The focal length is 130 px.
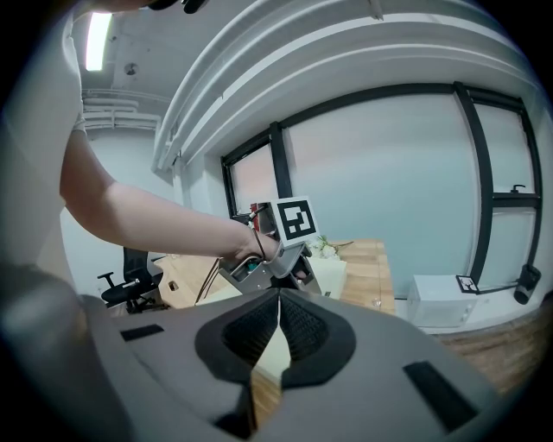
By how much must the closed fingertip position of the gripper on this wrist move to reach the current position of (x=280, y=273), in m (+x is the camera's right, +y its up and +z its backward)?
(0.009, -0.010, -0.056)

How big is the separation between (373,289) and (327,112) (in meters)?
1.271

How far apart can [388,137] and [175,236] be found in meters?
1.240

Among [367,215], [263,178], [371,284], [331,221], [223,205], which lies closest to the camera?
[371,284]

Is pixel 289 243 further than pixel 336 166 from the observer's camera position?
No

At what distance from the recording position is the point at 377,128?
2.285ft

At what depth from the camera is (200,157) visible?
4.826 ft

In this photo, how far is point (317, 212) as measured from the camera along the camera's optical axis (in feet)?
3.698

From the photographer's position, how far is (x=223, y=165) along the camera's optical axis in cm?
162.0

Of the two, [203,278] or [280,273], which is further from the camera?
[203,278]

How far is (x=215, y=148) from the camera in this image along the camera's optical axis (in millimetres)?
1351

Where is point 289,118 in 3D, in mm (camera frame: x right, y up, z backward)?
(94, 984, -1017)

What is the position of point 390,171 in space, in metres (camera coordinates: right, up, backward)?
(0.794, 0.380, -0.728)

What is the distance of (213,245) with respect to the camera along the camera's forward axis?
0.532 feet

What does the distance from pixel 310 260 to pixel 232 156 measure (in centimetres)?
164.0

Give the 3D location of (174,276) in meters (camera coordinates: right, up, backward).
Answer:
(-0.508, -0.254, -0.509)

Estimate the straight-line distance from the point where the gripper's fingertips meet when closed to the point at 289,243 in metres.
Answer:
0.067

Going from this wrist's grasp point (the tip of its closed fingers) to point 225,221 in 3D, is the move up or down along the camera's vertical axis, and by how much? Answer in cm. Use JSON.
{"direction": "up", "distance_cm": 5.7}

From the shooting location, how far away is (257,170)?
1.398m

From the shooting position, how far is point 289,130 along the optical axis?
109.3 cm

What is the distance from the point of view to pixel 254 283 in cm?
16.6

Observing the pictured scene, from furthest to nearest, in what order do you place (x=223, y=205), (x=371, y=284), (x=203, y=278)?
1. (x=223, y=205)
2. (x=203, y=278)
3. (x=371, y=284)

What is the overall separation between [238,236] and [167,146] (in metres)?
2.301

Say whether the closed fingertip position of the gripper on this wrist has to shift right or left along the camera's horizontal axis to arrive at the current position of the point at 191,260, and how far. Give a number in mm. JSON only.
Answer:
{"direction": "left", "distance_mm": 552}

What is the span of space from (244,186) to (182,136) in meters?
0.967

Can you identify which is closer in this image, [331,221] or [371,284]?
[371,284]

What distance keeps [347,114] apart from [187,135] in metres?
1.637
